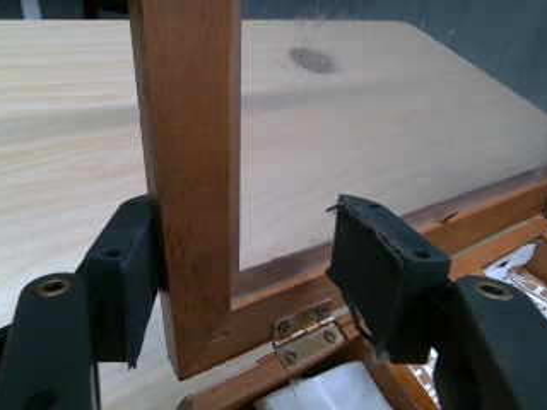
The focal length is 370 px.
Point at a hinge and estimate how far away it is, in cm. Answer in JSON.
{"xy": [308, 333], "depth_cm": 10.5}
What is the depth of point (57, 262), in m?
0.17
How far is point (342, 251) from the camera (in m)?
0.10
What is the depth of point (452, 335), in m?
0.07
